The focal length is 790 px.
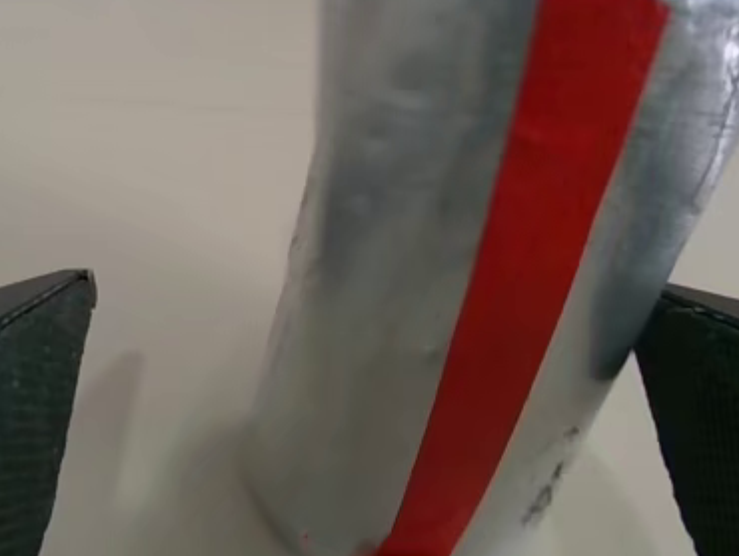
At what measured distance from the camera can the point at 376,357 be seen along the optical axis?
8.5 centimetres

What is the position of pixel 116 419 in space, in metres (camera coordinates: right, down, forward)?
(-0.040, 0.022, 0.122)

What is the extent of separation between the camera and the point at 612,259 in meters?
0.076

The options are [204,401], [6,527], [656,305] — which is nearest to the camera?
[6,527]

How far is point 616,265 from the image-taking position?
0.253ft

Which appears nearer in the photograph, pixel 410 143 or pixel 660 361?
pixel 410 143

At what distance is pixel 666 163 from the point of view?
0.071 meters

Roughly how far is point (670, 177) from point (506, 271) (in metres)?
0.017

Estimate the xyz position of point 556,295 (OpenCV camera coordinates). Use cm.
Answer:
(1.8, 0.2, 7.8)

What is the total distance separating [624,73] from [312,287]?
0.040m

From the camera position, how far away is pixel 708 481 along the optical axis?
83mm

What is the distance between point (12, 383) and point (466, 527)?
0.059m

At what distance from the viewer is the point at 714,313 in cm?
8.5

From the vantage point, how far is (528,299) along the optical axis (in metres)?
0.077

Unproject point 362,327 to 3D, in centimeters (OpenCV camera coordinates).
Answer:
(-0.1, 0.5, 8.4)

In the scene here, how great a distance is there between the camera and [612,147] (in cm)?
6.8

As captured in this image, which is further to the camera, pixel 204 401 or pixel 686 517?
pixel 204 401

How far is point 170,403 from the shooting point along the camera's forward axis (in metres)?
0.127

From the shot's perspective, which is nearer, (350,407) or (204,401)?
(350,407)

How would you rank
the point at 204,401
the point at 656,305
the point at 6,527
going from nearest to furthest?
the point at 6,527, the point at 656,305, the point at 204,401

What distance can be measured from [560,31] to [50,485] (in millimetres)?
67
